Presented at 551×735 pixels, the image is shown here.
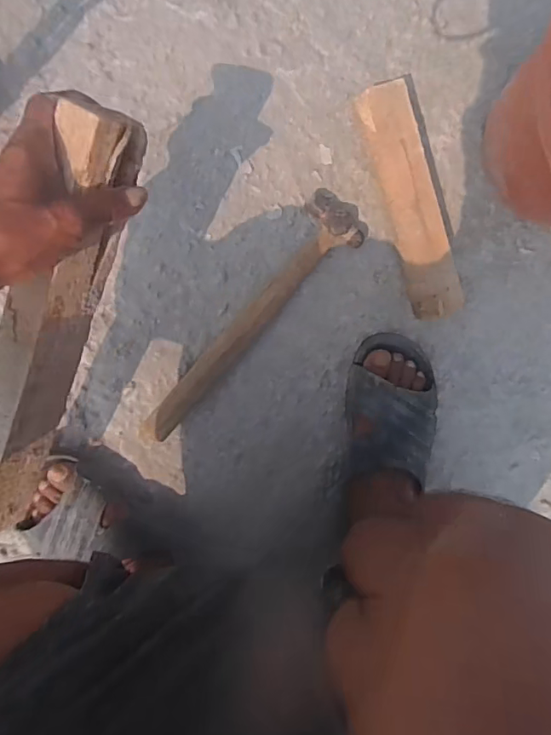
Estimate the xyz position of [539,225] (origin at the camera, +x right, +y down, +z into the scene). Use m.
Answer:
(0.332, -0.180, 0.591)

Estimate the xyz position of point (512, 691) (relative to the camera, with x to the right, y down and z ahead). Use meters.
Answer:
(0.083, 0.111, 0.178)

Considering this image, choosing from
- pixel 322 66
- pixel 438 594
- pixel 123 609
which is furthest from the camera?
pixel 322 66

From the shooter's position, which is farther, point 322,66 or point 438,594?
point 322,66

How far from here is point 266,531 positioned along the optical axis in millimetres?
648

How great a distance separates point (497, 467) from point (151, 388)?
0.46 meters

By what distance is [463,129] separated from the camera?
1.868 feet

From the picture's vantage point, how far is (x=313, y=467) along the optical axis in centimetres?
64.3

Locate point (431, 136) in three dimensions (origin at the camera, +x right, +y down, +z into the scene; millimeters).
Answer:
(193, -287, 581)

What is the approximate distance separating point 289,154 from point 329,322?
20.7 centimetres

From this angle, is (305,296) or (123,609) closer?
(123,609)

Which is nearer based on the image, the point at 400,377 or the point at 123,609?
the point at 123,609

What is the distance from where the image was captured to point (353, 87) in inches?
21.73

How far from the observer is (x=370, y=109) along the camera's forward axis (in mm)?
542

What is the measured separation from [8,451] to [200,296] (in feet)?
0.83

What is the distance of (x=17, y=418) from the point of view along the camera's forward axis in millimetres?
432

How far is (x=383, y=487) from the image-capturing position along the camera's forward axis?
22.49 inches

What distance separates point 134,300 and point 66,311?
7.58 inches

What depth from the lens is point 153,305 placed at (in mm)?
593

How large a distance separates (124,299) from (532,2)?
591 millimetres

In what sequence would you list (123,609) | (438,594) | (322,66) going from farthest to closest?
(322,66)
(123,609)
(438,594)

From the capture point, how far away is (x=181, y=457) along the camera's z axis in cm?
63.9

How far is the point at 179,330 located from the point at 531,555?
18.69 inches
